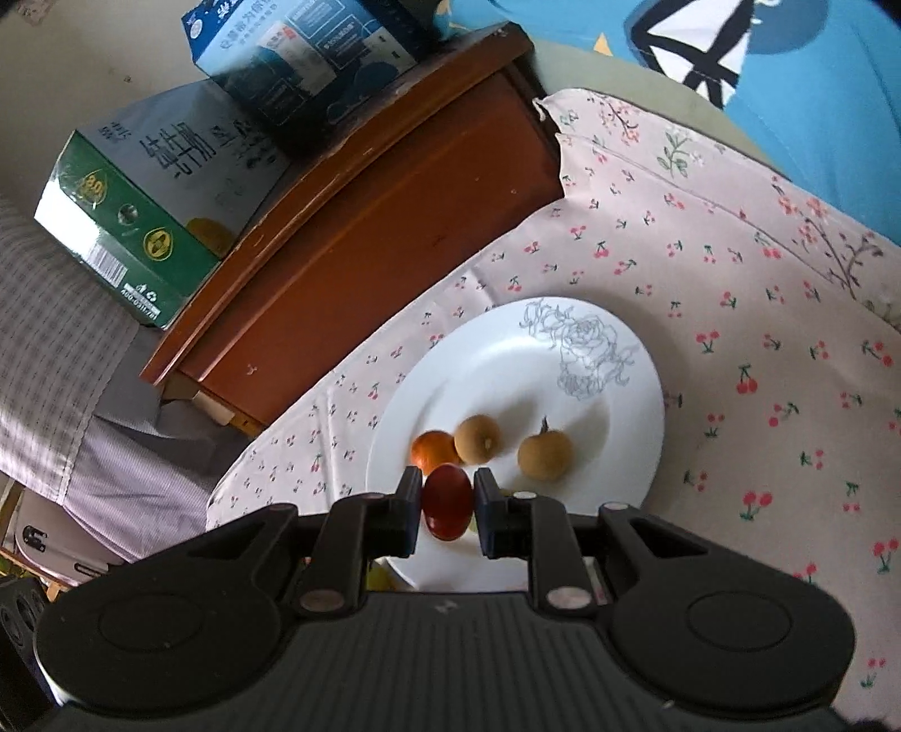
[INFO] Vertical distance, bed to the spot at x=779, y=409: 0 millimeters
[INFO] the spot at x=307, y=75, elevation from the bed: 241 millimeters
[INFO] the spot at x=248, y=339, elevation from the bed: 95 millimeters
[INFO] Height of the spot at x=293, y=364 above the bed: 38 millimeters
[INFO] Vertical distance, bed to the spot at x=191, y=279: 180 millimeters
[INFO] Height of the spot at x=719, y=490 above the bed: 0 millimeters
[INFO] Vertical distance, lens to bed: 208 millimeters
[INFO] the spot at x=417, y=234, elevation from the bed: 57 millimeters
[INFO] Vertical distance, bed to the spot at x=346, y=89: 190 millimeters
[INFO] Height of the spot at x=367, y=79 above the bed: 184 millimeters
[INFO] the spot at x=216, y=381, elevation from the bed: 88 millimeters
